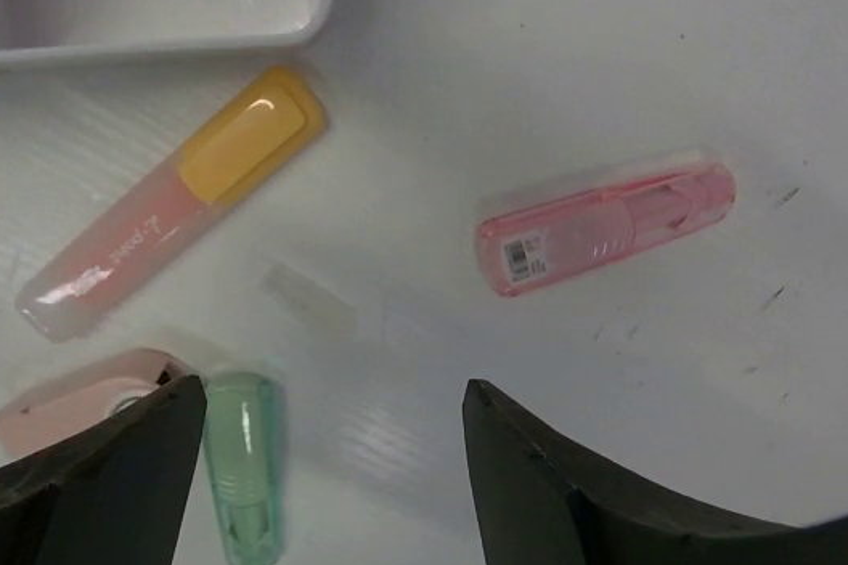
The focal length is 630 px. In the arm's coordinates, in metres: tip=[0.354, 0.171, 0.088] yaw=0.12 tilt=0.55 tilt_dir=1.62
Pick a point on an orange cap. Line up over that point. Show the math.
Orange cap: pixel (252, 137)
Spot straight below the gripper: (330, 297)
Error right in the image ~ -0.023 m
Error up in the image ~ 0.055 m
Image right, in the arm's axes = (cos(yaw), sin(yaw)) = (cos(0.12), sin(0.12)) = (0.993, 0.120)
Image up, in the arm's axes = (-sin(yaw), cos(yaw)) = (-0.120, 0.993)
Move = error right * image right + error up * image up = -0.023 * (0.993, 0.120) + 0.055 * (-0.120, 0.993) = (-0.029, 0.052) m
Goal = tip + move = (0.354, 0.171) + (-0.029, 0.052) = (0.325, 0.223) m
Length of the move = sqrt((-0.029)**2 + 0.052**2) = 0.060 m
Already lined up (within 0.02 m)? 0.060 >= 0.02, so no
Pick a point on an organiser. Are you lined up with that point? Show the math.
Organiser: pixel (84, 12)
Spot straight below the gripper: (330, 297)
Error right in the image ~ -0.072 m
Error up in the image ~ 0.091 m
Image right, in the arm's axes = (cos(yaw), sin(yaw)) = (cos(0.12), sin(0.12)) = (0.993, 0.120)
Image up, in the arm's axes = (-sin(yaw), cos(yaw)) = (-0.120, 0.993)
Move = error right * image right + error up * image up = -0.072 * (0.993, 0.120) + 0.091 * (-0.120, 0.993) = (-0.082, 0.082) m
Goal = tip + move = (0.354, 0.171) + (-0.082, 0.082) = (0.272, 0.253) m
Length of the move = sqrt((-0.082)**2 + 0.082**2) = 0.116 m
Lined up (within 0.02 m)? 0.116 >= 0.02, so no
